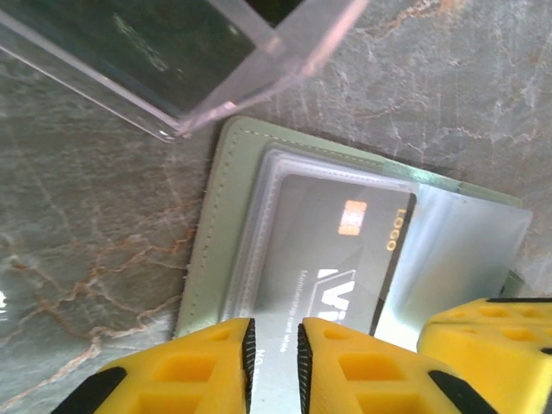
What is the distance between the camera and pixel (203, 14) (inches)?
3.0

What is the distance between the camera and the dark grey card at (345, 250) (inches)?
4.4

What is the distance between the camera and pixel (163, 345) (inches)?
2.9

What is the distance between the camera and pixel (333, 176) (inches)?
4.0

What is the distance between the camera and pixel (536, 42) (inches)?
5.4

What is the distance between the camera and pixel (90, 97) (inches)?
2.9

